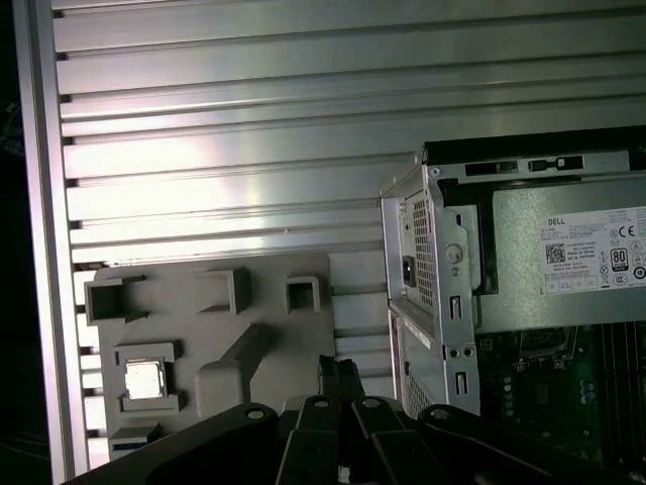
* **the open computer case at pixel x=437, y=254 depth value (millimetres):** 199
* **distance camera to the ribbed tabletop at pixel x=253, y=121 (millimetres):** 371
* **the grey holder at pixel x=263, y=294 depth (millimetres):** 369
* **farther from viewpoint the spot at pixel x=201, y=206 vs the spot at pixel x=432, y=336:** spot at pixel x=201, y=206
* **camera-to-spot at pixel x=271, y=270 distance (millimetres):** 369
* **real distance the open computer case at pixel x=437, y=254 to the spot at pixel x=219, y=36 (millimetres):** 304
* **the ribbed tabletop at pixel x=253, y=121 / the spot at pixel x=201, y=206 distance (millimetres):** 93
